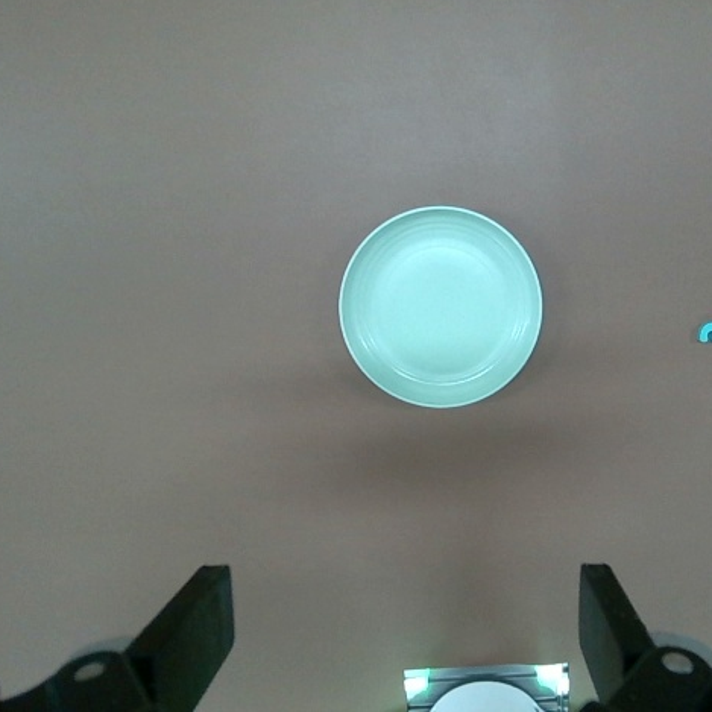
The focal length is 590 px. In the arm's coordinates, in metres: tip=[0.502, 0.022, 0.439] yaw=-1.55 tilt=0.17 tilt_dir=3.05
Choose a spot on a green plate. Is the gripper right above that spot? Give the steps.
Green plate: pixel (442, 293)
Where the gripper would land: (441, 306)
Offset right in the image: about 0.000 m
Offset up in the image: about 0.013 m
Image right, in the arm's axes = (cos(yaw), sin(yaw)) = (cos(-1.55), sin(-1.55)) = (0.021, -1.000)
Image up, in the arm's axes = (-sin(yaw), cos(yaw)) = (1.000, 0.021)
Move = offset right * image right + offset up * image up = 0.000 * (0.021, -1.000) + 0.013 * (1.000, 0.021) = (0.013, 0.000) m
Goal = tip + move = (0.502, 0.022) + (0.013, 0.000) = (0.515, 0.022) m
Length of the move = sqrt(0.013^2 + 0.000^2) = 0.013 m
Lined up (within 0.02 m)? 0.013 < 0.02, so yes
